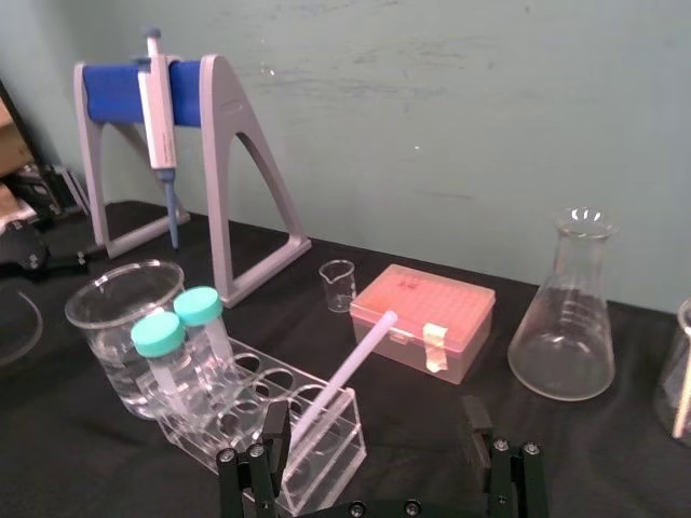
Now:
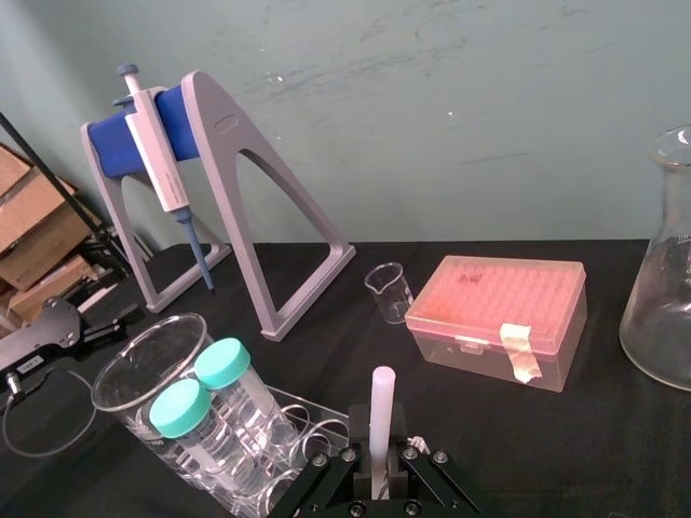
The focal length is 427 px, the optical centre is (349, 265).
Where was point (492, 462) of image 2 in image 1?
[397, 427]
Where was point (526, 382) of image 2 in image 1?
[434, 373]
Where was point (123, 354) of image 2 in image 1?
[96, 283]
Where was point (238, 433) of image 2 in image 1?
[196, 369]
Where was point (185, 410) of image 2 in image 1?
[164, 335]
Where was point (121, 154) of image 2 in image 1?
[113, 103]
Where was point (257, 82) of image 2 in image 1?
[249, 69]
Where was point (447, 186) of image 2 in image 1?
[399, 209]
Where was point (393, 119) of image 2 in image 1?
[367, 138]
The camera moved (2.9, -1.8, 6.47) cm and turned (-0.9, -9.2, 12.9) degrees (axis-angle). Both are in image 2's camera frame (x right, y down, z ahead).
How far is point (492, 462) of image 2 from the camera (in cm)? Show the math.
Same point in image 1: (397, 427)
Lens distortion: small
Corrected for the turn = (397, 427) rotated by (0.9, 9.2, -12.9) degrees = (503, 402)
Parallax in y = 402 - 462 = -60 px
Pixels from centre = 402 - 265 = 137 px
Depth = (focal length · move down - pixels from centre · move ahead) / parallax = (427 · (-1.8) - 137 · 6.47) / (-60) = (-768.6 - 886.39) / (-60) = -1654.99 / (-60) = 27.6 cm
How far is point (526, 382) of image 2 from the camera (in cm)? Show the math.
Same point in image 1: (434, 373)
Lens distortion: small
Corrected for the turn = (434, 373) rotated by (0.9, 9.2, -12.9) degrees = (530, 341)
Parallax in y = 341 - 382 = -41 px
Pixels from centre = 341 - 265 = 76 px
Depth = (focal length · move down - pixels from centre · move ahead) / parallax = (427 · (-1.8) - 76 · 6.47) / (-41) = (-768.6 - 491.72) / (-41) = -1260.32 / (-41) = 30.7 cm
